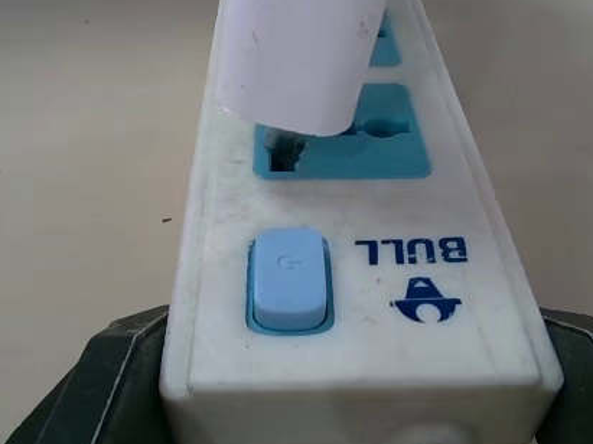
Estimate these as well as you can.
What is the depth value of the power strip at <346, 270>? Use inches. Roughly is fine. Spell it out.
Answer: Three inches
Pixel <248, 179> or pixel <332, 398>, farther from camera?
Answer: Pixel <248, 179>
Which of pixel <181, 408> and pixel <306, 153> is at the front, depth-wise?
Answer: Pixel <181, 408>
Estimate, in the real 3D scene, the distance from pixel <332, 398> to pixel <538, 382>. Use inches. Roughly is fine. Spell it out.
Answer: One inch
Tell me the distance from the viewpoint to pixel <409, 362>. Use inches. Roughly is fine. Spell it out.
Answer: Three inches
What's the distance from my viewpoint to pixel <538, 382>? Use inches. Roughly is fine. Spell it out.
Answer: Three inches
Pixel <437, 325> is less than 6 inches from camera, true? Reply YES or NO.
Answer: YES
